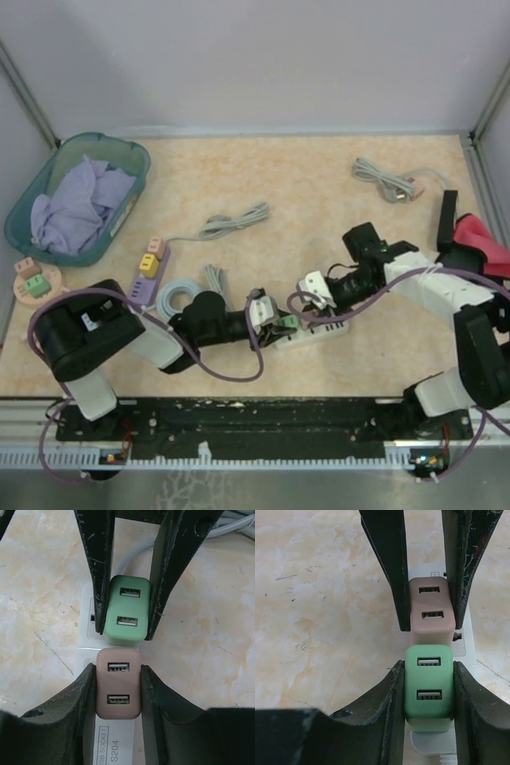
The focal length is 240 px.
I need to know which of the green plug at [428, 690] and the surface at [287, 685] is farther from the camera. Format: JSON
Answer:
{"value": "surface at [287, 685]"}
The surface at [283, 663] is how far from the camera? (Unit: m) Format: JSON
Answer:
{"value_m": 0.245}
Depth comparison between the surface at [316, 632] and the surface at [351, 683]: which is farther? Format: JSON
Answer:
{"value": "surface at [316, 632]"}
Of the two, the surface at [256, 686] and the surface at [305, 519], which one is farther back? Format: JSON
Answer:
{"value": "surface at [305, 519]"}
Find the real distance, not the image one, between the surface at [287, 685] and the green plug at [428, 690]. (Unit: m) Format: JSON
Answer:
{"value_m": 0.154}
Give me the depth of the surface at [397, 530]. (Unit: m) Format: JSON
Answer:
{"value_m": 0.106}
